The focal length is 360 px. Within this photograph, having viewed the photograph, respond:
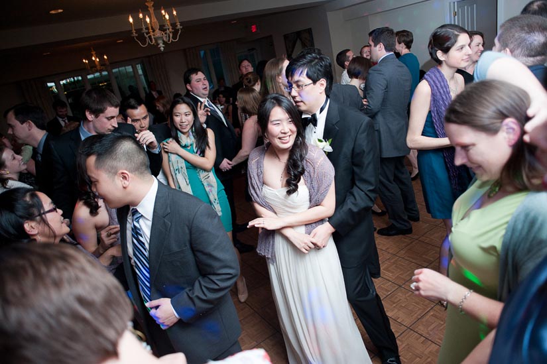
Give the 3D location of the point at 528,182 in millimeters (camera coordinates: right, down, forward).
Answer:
(664, 2, 934)

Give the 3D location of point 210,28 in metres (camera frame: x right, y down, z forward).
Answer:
(-2.18, -5.33, 12.41)

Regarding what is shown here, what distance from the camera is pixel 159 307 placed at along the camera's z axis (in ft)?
4.91

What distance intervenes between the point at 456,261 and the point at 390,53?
9.23ft

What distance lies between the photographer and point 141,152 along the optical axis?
154 centimetres

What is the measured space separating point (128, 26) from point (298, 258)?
7170 millimetres

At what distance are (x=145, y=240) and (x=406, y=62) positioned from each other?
4613 mm

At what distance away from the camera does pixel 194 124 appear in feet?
9.16

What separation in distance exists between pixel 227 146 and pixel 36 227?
1.89 metres

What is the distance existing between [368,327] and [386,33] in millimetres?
2784

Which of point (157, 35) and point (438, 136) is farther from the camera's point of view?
point (157, 35)

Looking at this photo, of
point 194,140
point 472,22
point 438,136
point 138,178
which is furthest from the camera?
point 472,22

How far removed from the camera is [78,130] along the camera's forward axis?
2562 mm

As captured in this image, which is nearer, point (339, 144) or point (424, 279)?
point (424, 279)

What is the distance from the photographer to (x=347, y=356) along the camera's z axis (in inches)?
74.3

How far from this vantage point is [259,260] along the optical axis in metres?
3.62

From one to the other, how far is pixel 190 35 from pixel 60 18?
628cm

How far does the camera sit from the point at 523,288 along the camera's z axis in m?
0.47

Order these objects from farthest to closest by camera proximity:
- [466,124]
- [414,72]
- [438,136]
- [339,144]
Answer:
[414,72] → [438,136] → [339,144] → [466,124]

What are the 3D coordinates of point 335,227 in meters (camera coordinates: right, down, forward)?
(0.32, 0.24, 1.86)

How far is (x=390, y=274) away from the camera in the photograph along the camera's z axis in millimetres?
2910

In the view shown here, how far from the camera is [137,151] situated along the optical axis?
1514 mm

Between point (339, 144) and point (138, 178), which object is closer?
point (138, 178)
